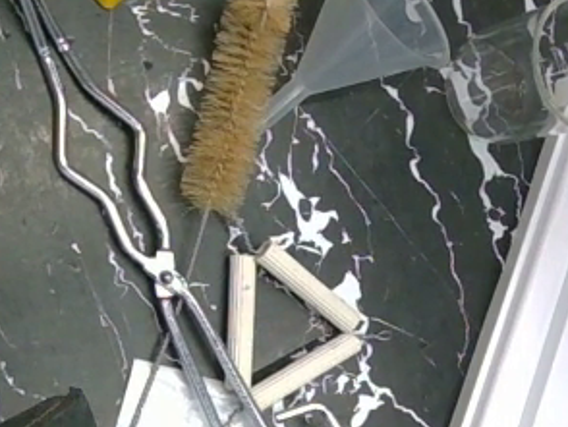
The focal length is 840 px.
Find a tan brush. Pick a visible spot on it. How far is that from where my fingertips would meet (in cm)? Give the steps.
Where the fingertips would meet: at (332, 415), depth ≈ 14.9 cm
Tan brush: at (261, 6), depth ≈ 31.6 cm
Forward = object depth - fingertip depth = 31.6 - 14.9 = 16.7 cm
Right of the fingertips ≈ -3.0 cm
Down from the fingertips ≈ -13.5 cm
Total distance = √(forward² + right² + down²) = √(16.7² + (-3.0)² + (-13.5)²) = 21.7 cm
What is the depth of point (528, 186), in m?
0.415
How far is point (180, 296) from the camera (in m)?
0.326
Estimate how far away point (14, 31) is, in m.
0.302
